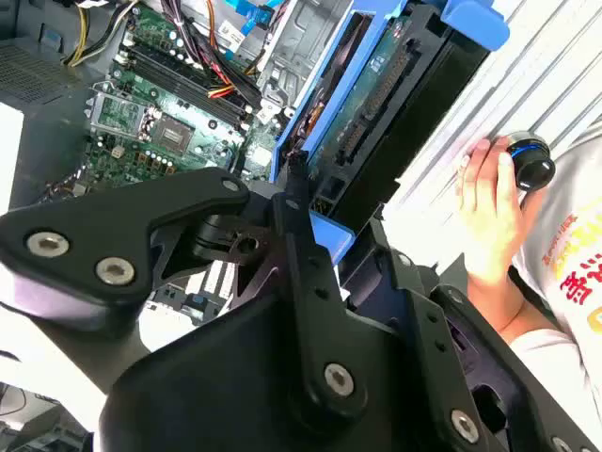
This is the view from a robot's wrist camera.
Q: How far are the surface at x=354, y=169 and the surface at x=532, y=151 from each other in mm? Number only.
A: 417
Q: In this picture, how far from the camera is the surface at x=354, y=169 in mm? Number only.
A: 122
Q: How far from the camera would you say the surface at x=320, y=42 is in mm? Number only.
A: 413
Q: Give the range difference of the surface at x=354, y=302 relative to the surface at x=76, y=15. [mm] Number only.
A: -271
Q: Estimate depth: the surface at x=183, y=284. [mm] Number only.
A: 462
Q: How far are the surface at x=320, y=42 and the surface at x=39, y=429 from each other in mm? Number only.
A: 2660
